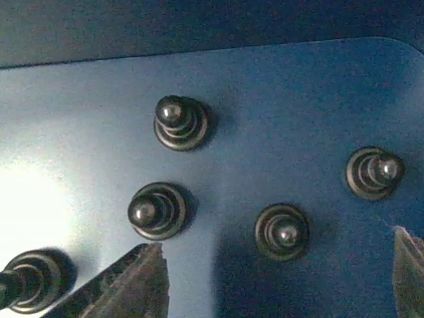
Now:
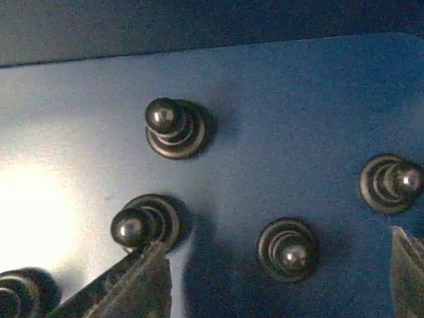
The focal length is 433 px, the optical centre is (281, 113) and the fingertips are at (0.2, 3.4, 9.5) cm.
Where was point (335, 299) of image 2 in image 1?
[323, 275]
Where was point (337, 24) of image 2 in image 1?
[328, 29]
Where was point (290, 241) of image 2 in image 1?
[284, 222]
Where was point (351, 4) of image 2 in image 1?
[340, 13]
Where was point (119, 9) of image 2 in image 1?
[130, 18]
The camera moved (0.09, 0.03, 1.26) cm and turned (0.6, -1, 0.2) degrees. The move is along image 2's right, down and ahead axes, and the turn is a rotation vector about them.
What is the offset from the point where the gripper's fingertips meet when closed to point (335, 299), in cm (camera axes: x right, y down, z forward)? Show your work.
Same point in image 1: (323, 275)
Lens distortion: small
Corrected for the turn = (323, 275) rotated by (-0.6, 1, -0.2) degrees = (331, 280)
Shift in y = 280 − 299 = -19 px
Pixels from centre = 280 − 113 = 167 px
Depth = (focal length × move down − pixels from centre × move ahead) / shift = (433 × 0.03 − 167 × 1.26) / (-19) = (12.99 − 210.42) / (-19) = -197.43 / (-19) = 10.4 cm
Right of the camera = (x − centre x) × depth / focal length = (335 − 281) × 10.4 / 433 = 1.3 cm
Down from the camera = (y − centre y) × depth / focal length = (299 − 113) × 10.4 / 433 = 4.5 cm
Offset = (right, down, depth) − fingertips = (1.3, 4.5, 10.4) − (0.2, 3.4, 9.5) = (1.1, 1.1, 0.9) cm
Is that point where the fingertips would close? maybe
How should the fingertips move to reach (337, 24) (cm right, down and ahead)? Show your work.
Same point in image 1: (328, 29)
Lens distortion: small
Corrected for the turn = (328, 29) rotated by (-0.6, 1, -0.2) degrees = (335, 33)
Shift in y = 33 − 24 = 9 px, too small to triangulate
Depth ≈ 11.5 cm
Right of the camera = (x − centre x) × depth / focal length = (337 − 281) × 11.5 / 433 = 1.5 cm
Down from the camera = (y − centre y) × depth / focal length = (24 − 113) × 11.5 / 433 = -2.4 cm
Offset = (right, down, depth) − fingertips = (1.5, -2.4, 11.5) − (0.2, 3.4, 9.5) = (1.3, -5.8, 2.0) cm
Is that point where the fingertips would close? no
